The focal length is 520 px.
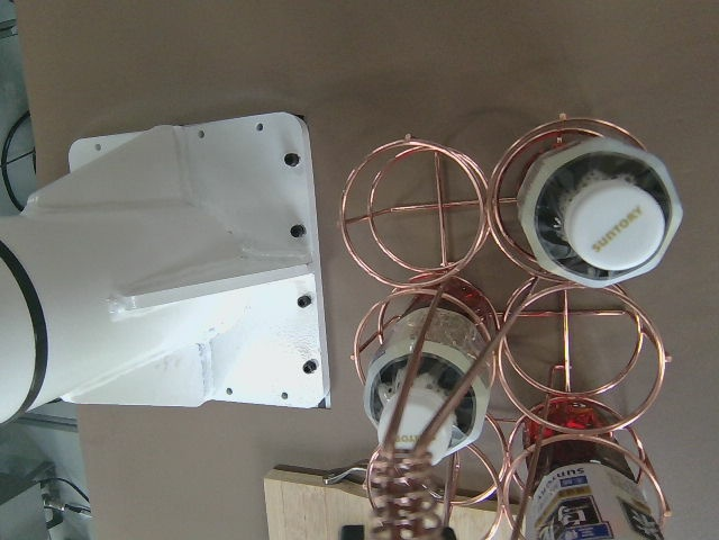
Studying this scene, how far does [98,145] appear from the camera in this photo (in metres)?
0.510

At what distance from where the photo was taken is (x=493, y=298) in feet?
1.358

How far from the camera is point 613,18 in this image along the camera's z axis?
13.92 inches

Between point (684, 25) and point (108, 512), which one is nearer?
point (684, 25)

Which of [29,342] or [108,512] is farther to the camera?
[108,512]

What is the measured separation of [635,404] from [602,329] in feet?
0.203

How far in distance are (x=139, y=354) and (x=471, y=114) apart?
12.03 inches

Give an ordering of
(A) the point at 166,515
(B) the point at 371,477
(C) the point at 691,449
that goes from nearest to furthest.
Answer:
(B) the point at 371,477 < (C) the point at 691,449 < (A) the point at 166,515

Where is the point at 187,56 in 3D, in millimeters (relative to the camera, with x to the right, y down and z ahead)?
(-155, -194, 469)

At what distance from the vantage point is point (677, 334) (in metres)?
0.374

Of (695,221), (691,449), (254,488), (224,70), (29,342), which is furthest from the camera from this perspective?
(254,488)

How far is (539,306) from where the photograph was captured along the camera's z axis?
1.317 feet

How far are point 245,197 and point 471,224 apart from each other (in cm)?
19.6

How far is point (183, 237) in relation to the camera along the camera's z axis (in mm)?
419

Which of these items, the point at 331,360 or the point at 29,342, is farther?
the point at 331,360

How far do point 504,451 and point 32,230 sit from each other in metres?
0.374

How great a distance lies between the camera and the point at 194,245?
16.56 inches

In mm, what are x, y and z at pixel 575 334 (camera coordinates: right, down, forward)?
(163, 47, 396)

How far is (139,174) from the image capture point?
43.1 centimetres

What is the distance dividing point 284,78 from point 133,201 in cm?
16.1

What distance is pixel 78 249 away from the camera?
330 millimetres

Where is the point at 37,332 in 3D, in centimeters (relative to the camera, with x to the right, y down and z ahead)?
(-17.9, 3.3, 28.9)

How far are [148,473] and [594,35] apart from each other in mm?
589
